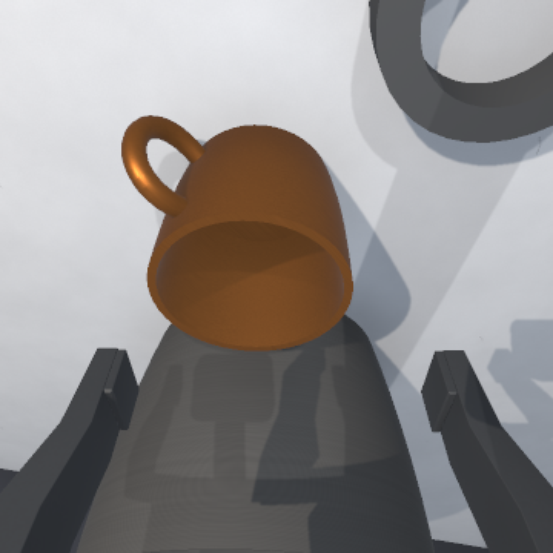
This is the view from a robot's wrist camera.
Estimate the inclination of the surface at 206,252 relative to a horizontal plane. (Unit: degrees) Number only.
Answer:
84
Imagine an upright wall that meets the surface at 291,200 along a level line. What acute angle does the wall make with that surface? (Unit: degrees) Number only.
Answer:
1
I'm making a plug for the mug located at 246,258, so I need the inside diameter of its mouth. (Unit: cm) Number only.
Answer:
8.5
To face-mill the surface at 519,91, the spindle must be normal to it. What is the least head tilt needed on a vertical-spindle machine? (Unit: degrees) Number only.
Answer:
90
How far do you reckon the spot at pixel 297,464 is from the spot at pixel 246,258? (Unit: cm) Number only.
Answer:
12.0
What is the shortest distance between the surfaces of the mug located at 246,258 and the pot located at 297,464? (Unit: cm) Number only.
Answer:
2.9
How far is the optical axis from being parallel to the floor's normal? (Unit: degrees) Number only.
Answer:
47
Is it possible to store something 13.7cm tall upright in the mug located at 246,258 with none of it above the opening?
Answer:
No
